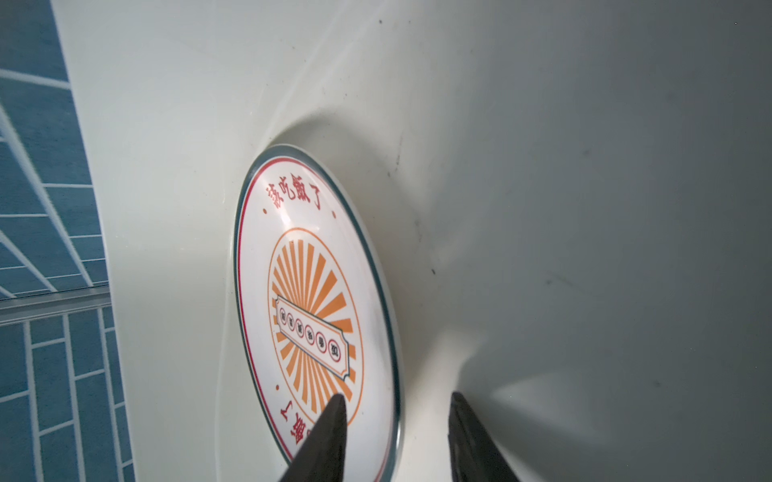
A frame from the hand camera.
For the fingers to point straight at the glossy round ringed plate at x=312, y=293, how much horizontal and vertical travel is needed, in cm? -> left 3.9, up 0.7
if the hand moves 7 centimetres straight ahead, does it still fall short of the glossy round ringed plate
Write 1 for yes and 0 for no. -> 0
